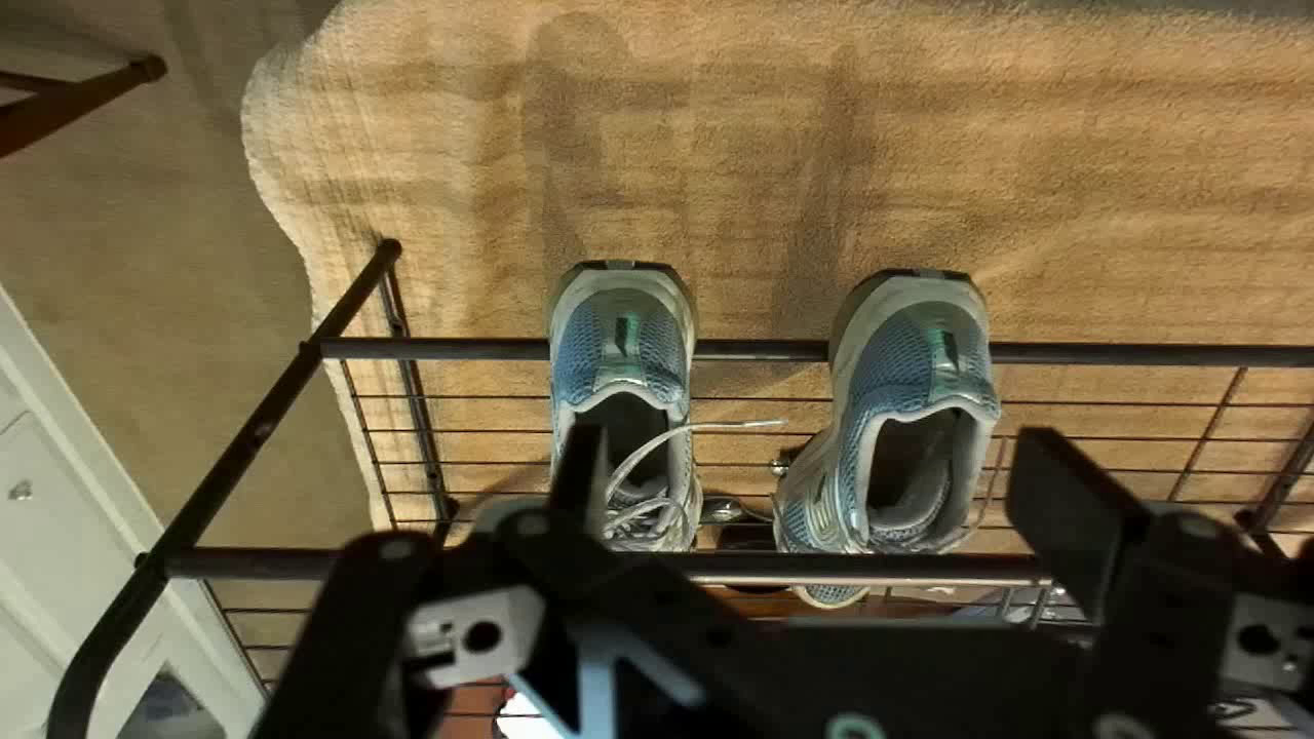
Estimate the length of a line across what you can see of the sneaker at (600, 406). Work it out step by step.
Real size: about 7.0 cm
Edge pixels: (551, 408), (689, 404)
Size in the image = sqrt((689 - 551)^2 + (408 - 404)^2) = 138 px
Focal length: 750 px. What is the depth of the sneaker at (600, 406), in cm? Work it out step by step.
Distance = focal length * real size / size in the image = 750 * 7.0 / 138 = 38.0 cm
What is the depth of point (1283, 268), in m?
0.571
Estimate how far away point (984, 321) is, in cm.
40.3
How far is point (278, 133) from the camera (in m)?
0.545
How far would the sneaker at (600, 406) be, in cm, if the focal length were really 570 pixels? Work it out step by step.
Distance = focal length * real size / size in the image = 570 * 7.0 / 138 = 28.9 cm
